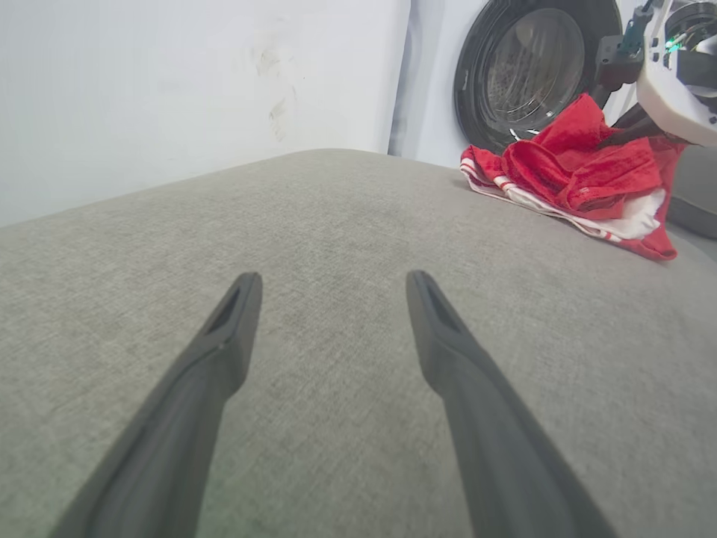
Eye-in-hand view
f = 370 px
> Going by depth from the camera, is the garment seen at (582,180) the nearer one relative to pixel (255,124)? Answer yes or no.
yes
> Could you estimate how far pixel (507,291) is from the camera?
Approximately 210 mm.
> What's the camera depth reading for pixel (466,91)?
982 mm from the camera.
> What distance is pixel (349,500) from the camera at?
Around 101 mm.
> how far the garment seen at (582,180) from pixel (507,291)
About 195 mm, straight-line.
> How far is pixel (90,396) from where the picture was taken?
Looks like 116 mm.
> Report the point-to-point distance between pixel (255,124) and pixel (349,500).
I get 646 mm.
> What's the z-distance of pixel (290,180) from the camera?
349 mm or so.
